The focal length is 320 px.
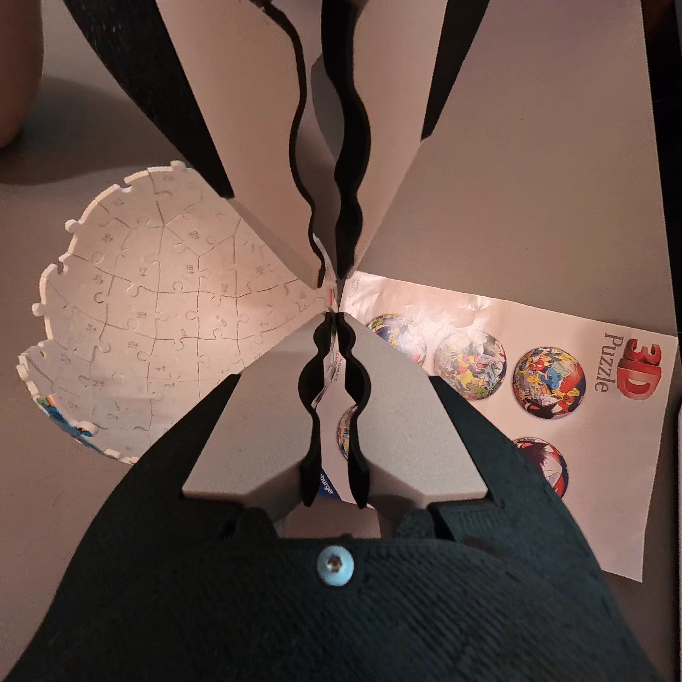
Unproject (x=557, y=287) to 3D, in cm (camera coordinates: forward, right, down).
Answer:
(21.0, 13.9, -3.5)

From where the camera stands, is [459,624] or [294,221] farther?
[294,221]

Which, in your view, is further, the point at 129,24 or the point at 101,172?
the point at 101,172

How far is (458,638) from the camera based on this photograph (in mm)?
43

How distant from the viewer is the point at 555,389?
0.205 metres

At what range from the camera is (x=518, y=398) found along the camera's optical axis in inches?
8.10

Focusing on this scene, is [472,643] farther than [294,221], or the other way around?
[294,221]

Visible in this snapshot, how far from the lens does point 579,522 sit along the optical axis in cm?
19.8

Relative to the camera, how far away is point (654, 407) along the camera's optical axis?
20.1cm

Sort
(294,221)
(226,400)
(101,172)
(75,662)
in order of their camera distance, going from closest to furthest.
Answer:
(75,662) < (226,400) < (294,221) < (101,172)

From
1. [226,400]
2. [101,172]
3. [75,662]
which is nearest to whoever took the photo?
[75,662]

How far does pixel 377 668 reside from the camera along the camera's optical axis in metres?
0.040

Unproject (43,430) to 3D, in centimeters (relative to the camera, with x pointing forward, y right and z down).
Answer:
(21.7, -20.8, 6.2)

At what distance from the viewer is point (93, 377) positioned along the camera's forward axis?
0.145 m

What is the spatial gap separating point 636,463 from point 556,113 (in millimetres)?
231

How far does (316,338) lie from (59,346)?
11.2 centimetres

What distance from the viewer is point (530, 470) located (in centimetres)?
6.9

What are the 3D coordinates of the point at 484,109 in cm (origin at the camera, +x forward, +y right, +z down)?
(22.1, 9.7, -15.8)

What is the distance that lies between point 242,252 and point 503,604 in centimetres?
18.6

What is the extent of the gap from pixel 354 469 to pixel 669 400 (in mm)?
237

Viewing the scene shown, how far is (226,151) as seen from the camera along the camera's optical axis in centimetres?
8.2

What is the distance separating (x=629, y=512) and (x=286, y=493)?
23.8 centimetres

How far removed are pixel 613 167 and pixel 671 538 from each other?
0.768ft
